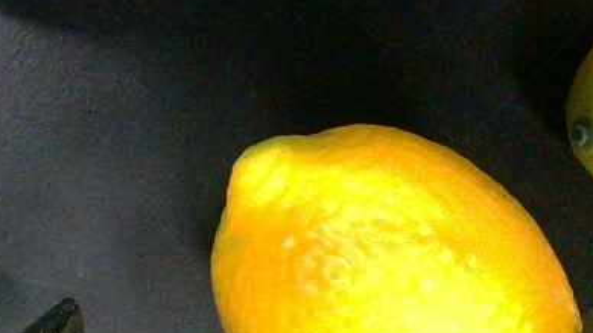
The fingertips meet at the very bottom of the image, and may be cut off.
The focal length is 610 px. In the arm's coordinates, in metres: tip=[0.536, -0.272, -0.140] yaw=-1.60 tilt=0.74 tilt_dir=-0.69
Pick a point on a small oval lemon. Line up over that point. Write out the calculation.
Small oval lemon: pixel (394, 306)
Where the gripper would land: (329, 325)
Gap right in the picture ~ 0.005 m
Gap up in the picture ~ 0.005 m
Picture right, in the arm's axes = (cos(yaw), sin(yaw)) = (cos(-1.60), sin(-1.60)) = (-0.029, -1.000)
Picture up, in the arm's axes = (-sin(yaw), cos(yaw)) = (1.000, -0.029)
Move = gap right * picture right + gap up * picture up = 0.005 * (-0.029, -1.000) + 0.005 * (1.000, -0.029) = (0.005, -0.005) m
Goal = tip + move = (0.536, -0.272) + (0.005, -0.005) = (0.541, -0.277) m
Distance to move = sqrt(0.005**2 + (-0.005)**2) = 0.007 m
Already lined up (within 0.02 m)? 0.007 < 0.02, so yes
